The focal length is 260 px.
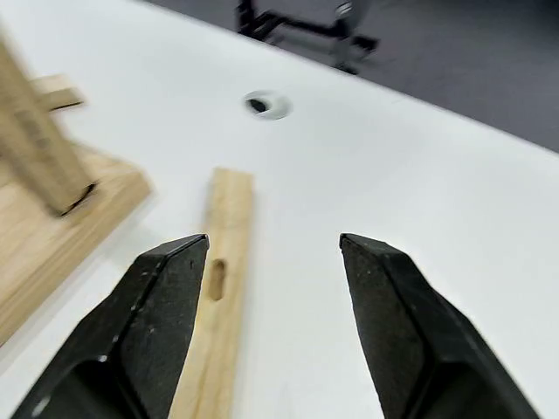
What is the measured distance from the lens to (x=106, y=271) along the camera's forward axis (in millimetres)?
209

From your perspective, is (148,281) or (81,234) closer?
(148,281)

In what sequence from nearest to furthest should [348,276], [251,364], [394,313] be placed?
1. [394,313]
2. [348,276]
3. [251,364]

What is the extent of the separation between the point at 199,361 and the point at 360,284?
13.0 centimetres

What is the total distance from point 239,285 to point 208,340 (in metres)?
0.043

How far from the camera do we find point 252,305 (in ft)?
0.646

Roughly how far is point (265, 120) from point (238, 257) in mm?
205

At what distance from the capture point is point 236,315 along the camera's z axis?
0.186 m

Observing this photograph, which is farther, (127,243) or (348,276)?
(127,243)

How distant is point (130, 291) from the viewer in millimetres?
62

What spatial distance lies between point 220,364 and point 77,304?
117 millimetres

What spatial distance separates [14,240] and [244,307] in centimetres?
17.4

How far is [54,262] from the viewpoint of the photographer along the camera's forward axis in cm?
19.3

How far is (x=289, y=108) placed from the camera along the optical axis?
357 mm

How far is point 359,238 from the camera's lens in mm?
93

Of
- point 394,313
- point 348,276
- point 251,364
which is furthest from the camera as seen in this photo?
point 251,364

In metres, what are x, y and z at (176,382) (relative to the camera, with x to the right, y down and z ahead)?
(-0.028, 0.044, 0.076)

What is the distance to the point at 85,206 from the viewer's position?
0.211 metres

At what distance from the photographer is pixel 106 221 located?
22.2 centimetres

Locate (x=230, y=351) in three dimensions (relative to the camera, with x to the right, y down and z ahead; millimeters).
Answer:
(-30, 81, 173)

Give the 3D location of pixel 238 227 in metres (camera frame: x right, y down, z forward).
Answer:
(-0.033, 0.001, 0.227)

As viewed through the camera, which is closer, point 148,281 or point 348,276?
point 148,281
